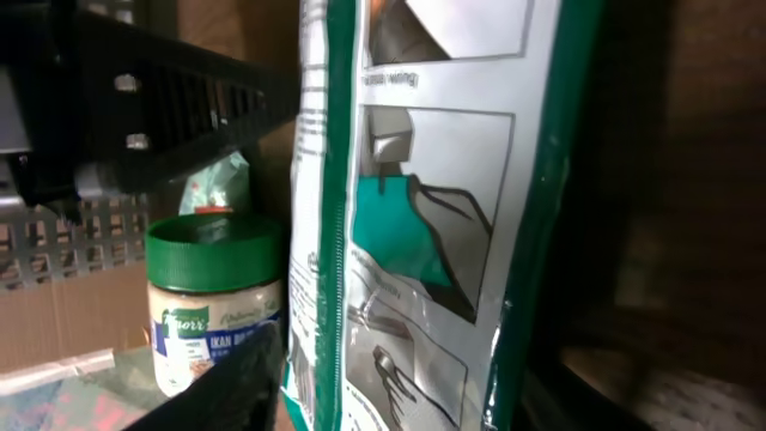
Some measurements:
Measured sideways from the fingers, the position of the jar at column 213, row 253 is 3.0in to the left.
The along-axis distance from the fingertips to the jar works out to 3.2in.
